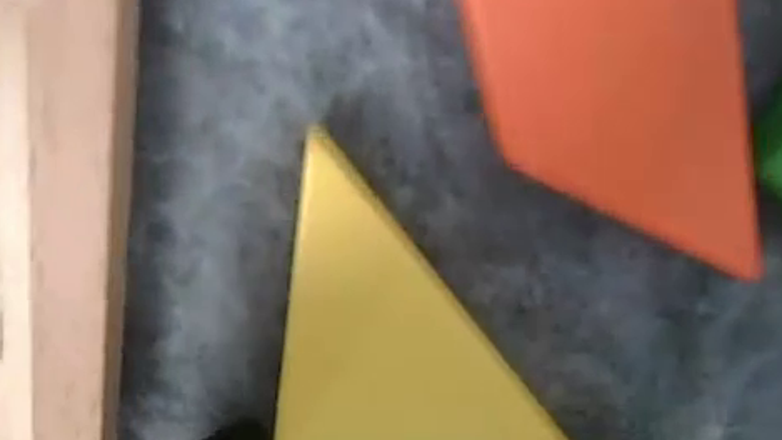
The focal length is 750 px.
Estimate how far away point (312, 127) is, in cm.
9.3
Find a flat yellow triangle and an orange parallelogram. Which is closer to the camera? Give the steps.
Flat yellow triangle: at (406, 410), depth ≈ 10.9 cm
Orange parallelogram: at (614, 77), depth ≈ 8.1 cm
Compare the depths: 8.1 < 10.9
Closer: orange parallelogram
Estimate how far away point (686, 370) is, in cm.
10.7
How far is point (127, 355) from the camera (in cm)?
11.1
